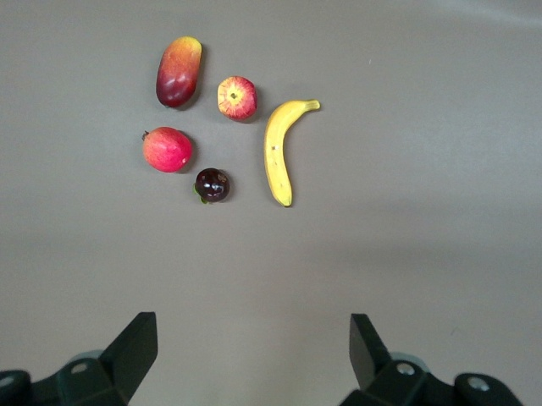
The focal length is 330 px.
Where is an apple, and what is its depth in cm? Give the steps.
Position in the image: (238, 101)
Opposite edges: (237, 76), (237, 120)
Span in the image = 120 - 76 = 44 px
Physical span ≈ 6.9 cm
Distance from the camera = focal length · physical span / span in the image = 330 · 6.9 / 44 = 51.8 cm
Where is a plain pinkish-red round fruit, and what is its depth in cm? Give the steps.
Position in the image: (166, 147)
Opposite edges: (142, 149), (191, 149)
Span in the image = 191 - 142 = 49 px
Physical span ≈ 8.0 cm
Distance from the camera = focal length · physical span / span in the image = 330 · 8.0 / 49 = 53.9 cm
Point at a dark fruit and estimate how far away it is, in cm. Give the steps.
Position in the image: (212, 185)
Opposite edges: (194, 185), (229, 185)
Span in the image = 229 - 194 = 35 px
Physical span ≈ 6.0 cm
Distance from the camera = focal length · physical span / span in the image = 330 · 6.0 / 35 = 56.6 cm
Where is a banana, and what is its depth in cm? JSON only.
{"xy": [290, 110], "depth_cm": 55.7}
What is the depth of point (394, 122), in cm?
58.1
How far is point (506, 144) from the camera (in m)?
0.577
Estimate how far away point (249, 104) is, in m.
0.533
